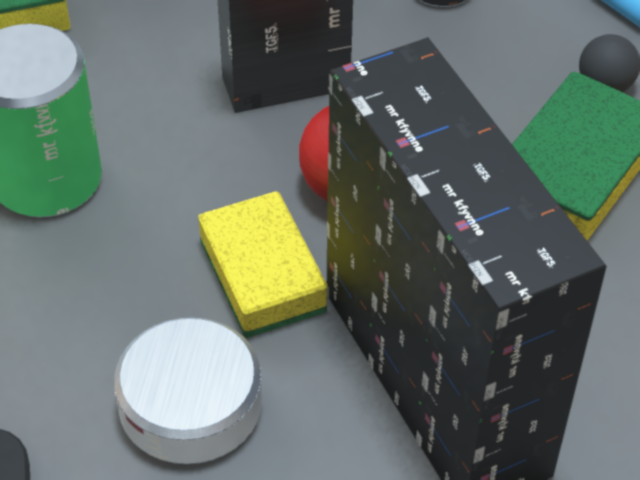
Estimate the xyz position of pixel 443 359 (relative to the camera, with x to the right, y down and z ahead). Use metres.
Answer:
(0.065, 0.063, 0.771)

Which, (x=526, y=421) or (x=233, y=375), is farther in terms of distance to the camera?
(x=233, y=375)

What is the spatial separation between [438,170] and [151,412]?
0.23 metres

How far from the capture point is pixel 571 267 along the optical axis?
27.36 inches

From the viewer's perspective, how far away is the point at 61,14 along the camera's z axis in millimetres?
1070

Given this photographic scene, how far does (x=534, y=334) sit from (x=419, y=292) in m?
0.08

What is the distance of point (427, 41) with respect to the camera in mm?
793

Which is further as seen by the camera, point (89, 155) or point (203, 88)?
point (203, 88)

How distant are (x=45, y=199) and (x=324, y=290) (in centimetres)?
19.6

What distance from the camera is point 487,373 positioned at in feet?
2.36

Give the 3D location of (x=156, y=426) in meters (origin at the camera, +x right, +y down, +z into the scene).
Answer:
(-0.092, 0.105, 0.829)

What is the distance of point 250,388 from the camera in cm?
84.4

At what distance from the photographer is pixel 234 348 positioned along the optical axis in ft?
2.83

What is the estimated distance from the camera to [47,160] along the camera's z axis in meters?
0.93

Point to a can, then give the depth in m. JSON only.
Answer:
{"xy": [45, 123], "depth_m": 0.901}

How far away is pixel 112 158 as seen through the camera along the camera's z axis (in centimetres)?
100.4

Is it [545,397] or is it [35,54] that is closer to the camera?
[545,397]

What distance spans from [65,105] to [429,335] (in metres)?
0.28
